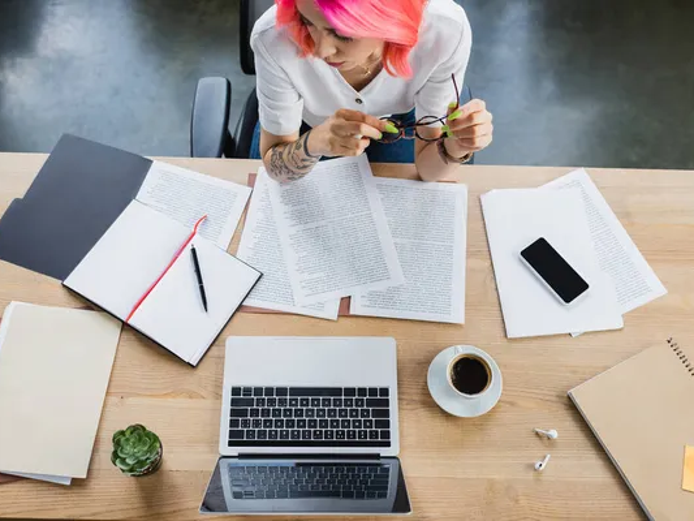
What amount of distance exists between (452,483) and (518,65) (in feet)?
5.76

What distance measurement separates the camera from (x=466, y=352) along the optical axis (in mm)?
1045

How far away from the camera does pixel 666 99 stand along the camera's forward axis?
7.53 feet

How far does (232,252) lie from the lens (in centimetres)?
117

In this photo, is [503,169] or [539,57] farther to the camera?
[539,57]

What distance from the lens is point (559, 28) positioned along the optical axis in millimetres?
2396

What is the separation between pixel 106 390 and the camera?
1057 millimetres

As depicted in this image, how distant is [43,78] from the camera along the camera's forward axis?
7.48ft

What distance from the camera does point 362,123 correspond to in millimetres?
1072

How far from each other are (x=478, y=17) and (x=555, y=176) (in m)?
1.36

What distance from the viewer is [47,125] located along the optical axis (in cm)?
223

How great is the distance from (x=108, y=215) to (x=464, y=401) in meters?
0.72

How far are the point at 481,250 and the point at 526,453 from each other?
362 mm

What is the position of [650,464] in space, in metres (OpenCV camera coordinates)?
(0.47, 0.32, 1.01)

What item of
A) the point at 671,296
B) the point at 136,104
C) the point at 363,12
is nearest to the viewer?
the point at 363,12

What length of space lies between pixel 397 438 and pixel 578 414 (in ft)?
0.99

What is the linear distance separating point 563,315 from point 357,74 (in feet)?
1.91

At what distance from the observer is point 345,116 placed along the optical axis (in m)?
1.08

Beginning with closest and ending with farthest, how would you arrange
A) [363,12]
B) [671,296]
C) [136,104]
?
[363,12] → [671,296] → [136,104]

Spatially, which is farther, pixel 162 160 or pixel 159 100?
pixel 159 100

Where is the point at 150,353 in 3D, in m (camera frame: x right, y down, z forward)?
(-0.33, 0.16, 1.09)

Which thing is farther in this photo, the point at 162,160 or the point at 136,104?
the point at 136,104

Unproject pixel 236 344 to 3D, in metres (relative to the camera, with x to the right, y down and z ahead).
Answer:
(-0.19, 0.14, 1.09)
